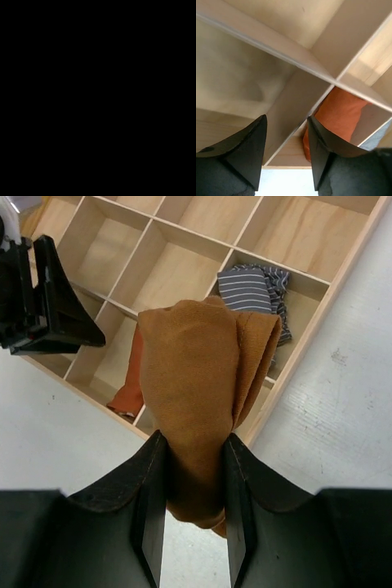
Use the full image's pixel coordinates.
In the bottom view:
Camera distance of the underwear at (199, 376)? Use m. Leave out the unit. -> 0.120
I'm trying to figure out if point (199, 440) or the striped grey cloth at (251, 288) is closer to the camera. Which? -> point (199, 440)
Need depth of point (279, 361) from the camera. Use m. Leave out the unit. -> 0.336
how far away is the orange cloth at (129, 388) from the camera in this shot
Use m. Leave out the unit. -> 0.353
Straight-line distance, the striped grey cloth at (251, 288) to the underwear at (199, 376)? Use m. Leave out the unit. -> 0.218
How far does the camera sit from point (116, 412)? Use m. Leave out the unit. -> 0.352
